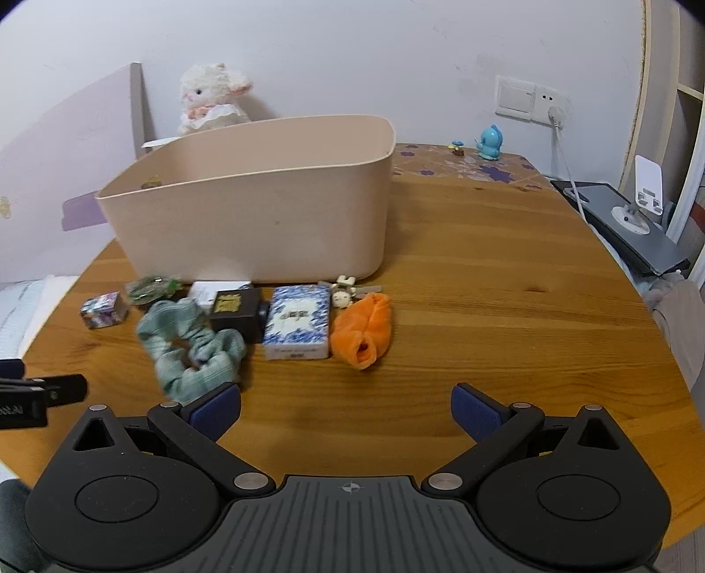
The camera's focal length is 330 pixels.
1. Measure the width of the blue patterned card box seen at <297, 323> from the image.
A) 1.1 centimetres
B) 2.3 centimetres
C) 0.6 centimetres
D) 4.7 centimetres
D)
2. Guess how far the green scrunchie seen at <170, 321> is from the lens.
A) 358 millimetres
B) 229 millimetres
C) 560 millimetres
B)
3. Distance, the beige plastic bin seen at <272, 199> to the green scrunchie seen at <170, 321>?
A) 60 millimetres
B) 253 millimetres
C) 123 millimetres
C)
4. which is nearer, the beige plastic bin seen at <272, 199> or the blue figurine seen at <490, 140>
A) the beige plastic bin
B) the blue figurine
A)
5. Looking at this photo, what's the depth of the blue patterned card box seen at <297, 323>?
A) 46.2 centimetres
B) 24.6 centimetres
B)
